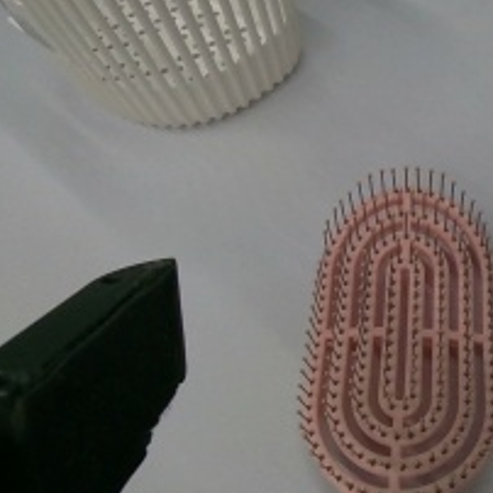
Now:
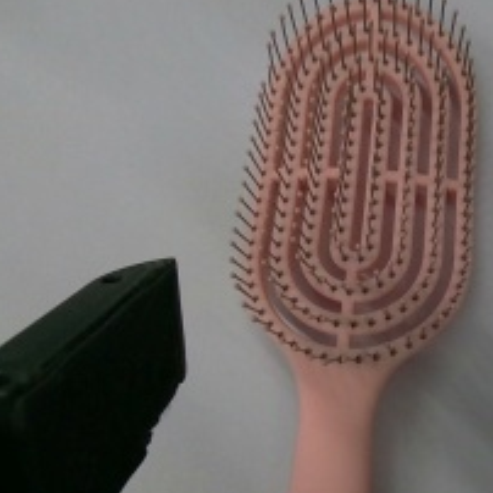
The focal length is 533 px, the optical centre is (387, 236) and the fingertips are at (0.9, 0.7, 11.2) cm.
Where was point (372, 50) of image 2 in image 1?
[406, 229]
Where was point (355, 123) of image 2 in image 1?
[395, 289]
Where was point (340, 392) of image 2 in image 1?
out of view
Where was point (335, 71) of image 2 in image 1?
[377, 247]
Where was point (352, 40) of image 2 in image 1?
[390, 222]
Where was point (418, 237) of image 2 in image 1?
[453, 386]
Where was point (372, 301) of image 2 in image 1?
[417, 445]
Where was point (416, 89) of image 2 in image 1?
[444, 259]
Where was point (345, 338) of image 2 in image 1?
[396, 479]
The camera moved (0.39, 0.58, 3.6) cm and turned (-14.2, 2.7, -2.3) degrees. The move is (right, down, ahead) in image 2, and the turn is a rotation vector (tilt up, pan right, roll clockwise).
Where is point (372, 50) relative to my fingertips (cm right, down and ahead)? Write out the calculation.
In image 1: (406, 229)
Lens distortion: small
Corrected for the turn = (406, 229) rotated by (14.2, -2.7, 2.3) degrees = (384, 94)
Shift in y = 94 − 50 = 44 px
Pixels from centre = 94 − 236 = -142 px
Depth = (focal length × move down − pixels from centre × move ahead) / shift = (533 × 0.58 − (-142) × 3.6) / 44 = (309.14 − (-511.2)) / 44 = 820.34 / 44 = 18.6 cm
Right of the camera = (x − centre x) × depth / focal length = (372 − 387) × 18.6 / 533 = -0.5 cm
Down from the camera = (y − centre y) × depth / focal length = (50 − 236) × 18.6 / 533 = -6.5 cm
Offset = (right, down, depth) − fingertips = (-0.5, -6.5, 18.6) − (0.9, 0.7, 11.2) = (-1.4, -7.2, 7.4) cm
Between the fingers? no
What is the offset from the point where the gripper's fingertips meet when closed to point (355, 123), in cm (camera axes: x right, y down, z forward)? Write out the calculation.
In image 1: (395, 289)
Lens distortion: small
Corrected for the turn = (395, 289) rotated by (14.2, -2.7, 2.3) degrees = (370, 156)
Shift in y = 156 − 123 = 33 px
Pixels from centre = 156 − 236 = -80 px
Depth = (focal length × move down − pixels from centre × move ahead) / shift = (533 × 0.58 − (-80) × 3.6) / 33 = (309.14 − (-288)) / 33 = 597.14 / 33 = 18.1 cm
Right of the camera = (x − centre x) × depth / focal length = (355 − 387) × 18.1 / 533 = -1.1 cm
Down from the camera = (y − centre y) × depth / focal length = (123 − 236) × 18.1 / 533 = -3.8 cm
Offset = (right, down, depth) − fingertips = (-1.1, -3.8, 18.1) − (0.9, 0.7, 11.2) = (-2.0, -4.5, 6.9) cm
Between the fingers? no
